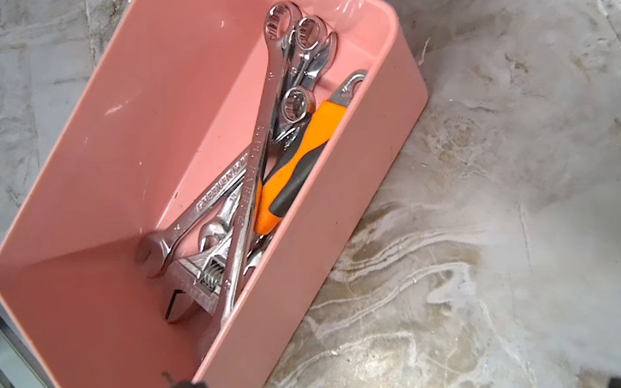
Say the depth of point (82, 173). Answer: approx. 29.0 centimetres
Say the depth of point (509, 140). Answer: approx. 21.3 centimetres
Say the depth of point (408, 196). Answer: approx. 24.4 centimetres
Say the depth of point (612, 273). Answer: approx. 18.1 centimetres
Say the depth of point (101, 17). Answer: approx. 41.6 centimetres
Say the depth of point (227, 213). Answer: approx. 30.4 centimetres
